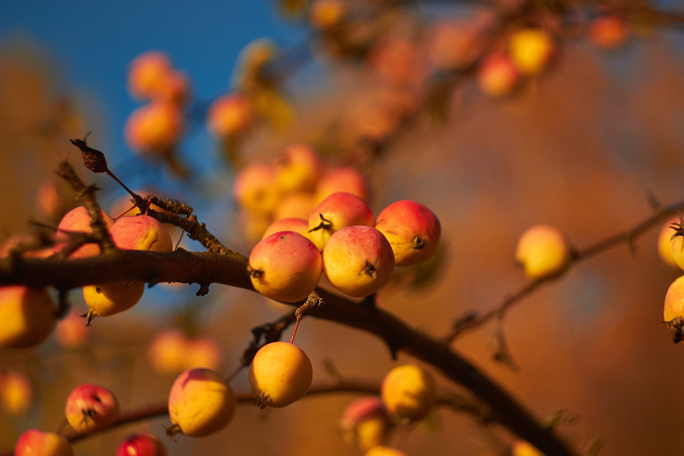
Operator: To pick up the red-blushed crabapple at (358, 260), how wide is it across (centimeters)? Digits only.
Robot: 2.6
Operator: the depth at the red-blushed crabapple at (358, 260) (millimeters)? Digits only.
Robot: 225
